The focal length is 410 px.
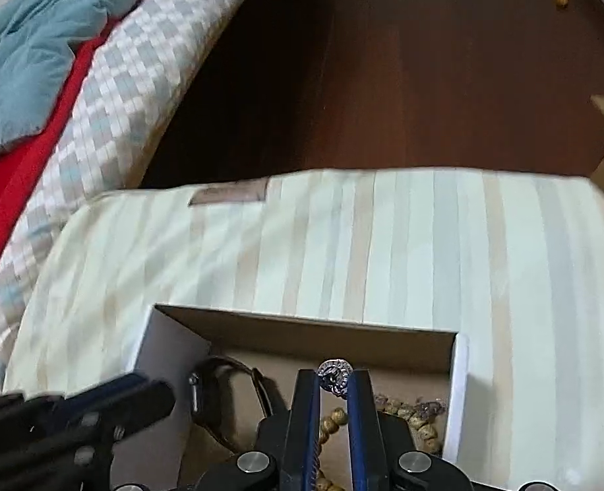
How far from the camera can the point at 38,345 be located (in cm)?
35.0

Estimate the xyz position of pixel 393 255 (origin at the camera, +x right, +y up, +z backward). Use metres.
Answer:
(0.063, -0.006, -0.273)

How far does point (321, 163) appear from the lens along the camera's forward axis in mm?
968

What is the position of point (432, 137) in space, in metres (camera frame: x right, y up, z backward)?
(0.303, 0.259, -0.905)

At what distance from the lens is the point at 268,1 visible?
5.365 ft

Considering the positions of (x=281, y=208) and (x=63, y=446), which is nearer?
(x=63, y=446)

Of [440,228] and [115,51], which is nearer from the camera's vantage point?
[440,228]

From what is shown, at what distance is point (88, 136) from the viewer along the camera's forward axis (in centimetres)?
51.4

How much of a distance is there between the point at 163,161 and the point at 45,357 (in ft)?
3.089

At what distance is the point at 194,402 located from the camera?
0.229 m

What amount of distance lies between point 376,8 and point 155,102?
1.112 meters

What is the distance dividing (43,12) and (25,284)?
2.449 ft

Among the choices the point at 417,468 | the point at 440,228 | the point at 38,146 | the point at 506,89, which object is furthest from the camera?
the point at 506,89

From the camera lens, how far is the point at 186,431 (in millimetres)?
248

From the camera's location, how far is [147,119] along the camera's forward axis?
0.558 meters

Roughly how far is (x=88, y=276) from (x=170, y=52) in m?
0.438

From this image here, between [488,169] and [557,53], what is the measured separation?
550mm

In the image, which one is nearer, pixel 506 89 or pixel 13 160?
pixel 13 160

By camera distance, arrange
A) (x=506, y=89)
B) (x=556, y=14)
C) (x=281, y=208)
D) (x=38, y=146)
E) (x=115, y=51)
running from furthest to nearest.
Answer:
(x=556, y=14), (x=506, y=89), (x=115, y=51), (x=38, y=146), (x=281, y=208)

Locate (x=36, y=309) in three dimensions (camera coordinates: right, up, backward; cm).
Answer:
(-29.4, -6.3, -37.4)

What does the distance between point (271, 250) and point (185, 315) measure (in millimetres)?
94

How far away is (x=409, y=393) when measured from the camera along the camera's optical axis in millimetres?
220

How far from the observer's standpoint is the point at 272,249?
30.4 cm
